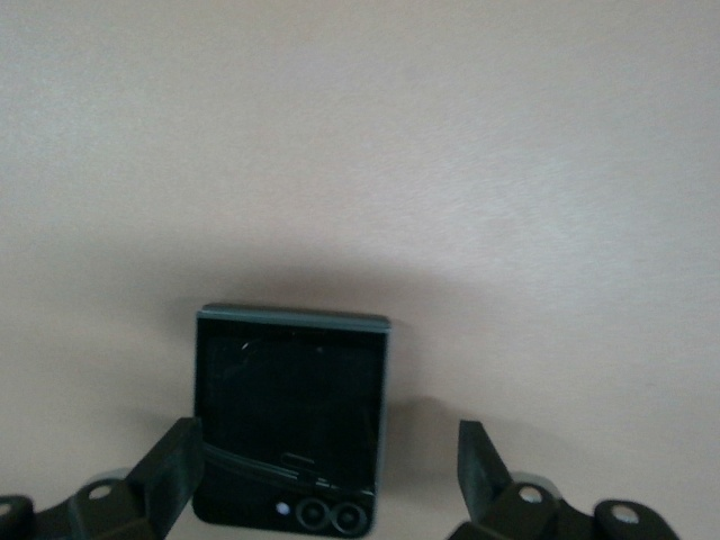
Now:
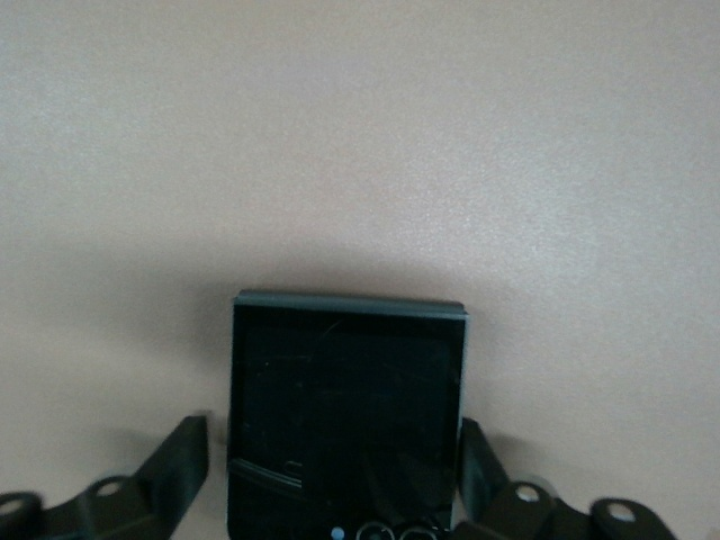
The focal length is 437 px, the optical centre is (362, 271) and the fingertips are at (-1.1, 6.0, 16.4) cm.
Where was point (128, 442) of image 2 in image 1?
[132, 418]
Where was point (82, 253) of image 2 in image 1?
[81, 250]
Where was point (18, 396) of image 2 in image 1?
[32, 376]
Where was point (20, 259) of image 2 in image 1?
[27, 253]
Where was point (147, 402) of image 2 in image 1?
[147, 383]
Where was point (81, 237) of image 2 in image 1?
[82, 232]
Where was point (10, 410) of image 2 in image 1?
[26, 388]
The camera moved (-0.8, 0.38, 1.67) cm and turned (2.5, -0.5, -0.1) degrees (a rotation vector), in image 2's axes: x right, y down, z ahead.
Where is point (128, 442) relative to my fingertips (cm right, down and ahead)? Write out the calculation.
In image 1: (132, 418)
Lens distortion: small
Without the rotation = (132, 418) rotated by (-2.5, 0.5, 0.1) degrees = (133, 438)
Parallax in x = 133 - 128 = 5 px, too small to triangulate
Depth by eye: about 15.4 cm
Right of the camera: about -8.4 cm
Down from the camera: about 6.1 cm
From the fingertips = (right, down, depth) - fingertips = (-8.4, 6.1, 15.4) - (-1.1, 6.0, 16.4) = (-7.3, 0.1, -1.0) cm
Would closing now pinch that exact spot? no
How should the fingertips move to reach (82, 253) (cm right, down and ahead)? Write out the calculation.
In image 1: (81, 250)
Lens distortion: small, but the point shifts too little to triangulate reliably
Depth by eye: about 15.3 cm
Right of the camera = (x - centre x) * depth / focal length = (82 - 362) * 15.3 / 437 = -9.8 cm
Down from the camera = (y - centre y) * depth / focal length = (253 - 271) * 15.3 / 437 = -0.6 cm
From the fingertips = (right, down, depth) - fingertips = (-9.8, -0.6, 15.3) - (-1.1, 6.0, 16.4) = (-8.7, -6.6, -1.1) cm
Would closing now pinch that exact spot? no
